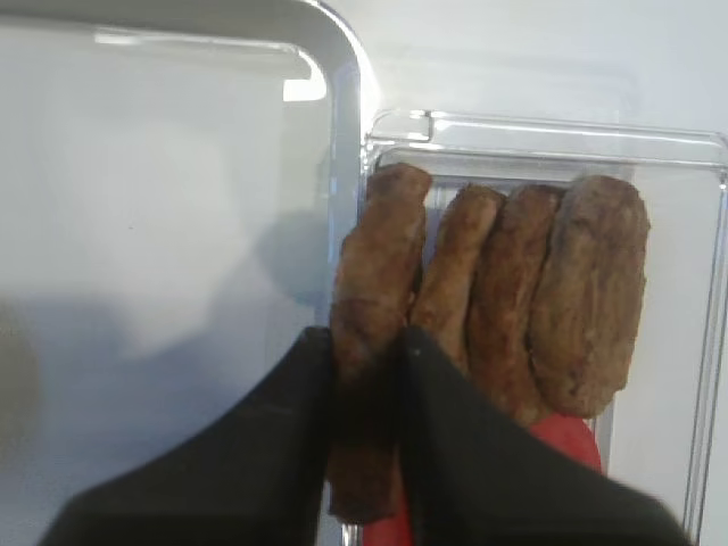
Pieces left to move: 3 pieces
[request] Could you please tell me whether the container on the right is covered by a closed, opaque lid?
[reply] No, its contents are openly visible.
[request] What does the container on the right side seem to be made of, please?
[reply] Clear plastic
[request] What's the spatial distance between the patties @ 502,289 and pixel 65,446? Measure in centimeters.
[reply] Approximately 17.1 centimetres.
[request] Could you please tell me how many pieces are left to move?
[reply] There are 3 pieces left to move.
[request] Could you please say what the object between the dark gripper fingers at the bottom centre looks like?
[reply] It looks like a long, brown, sausage-like piece of food.
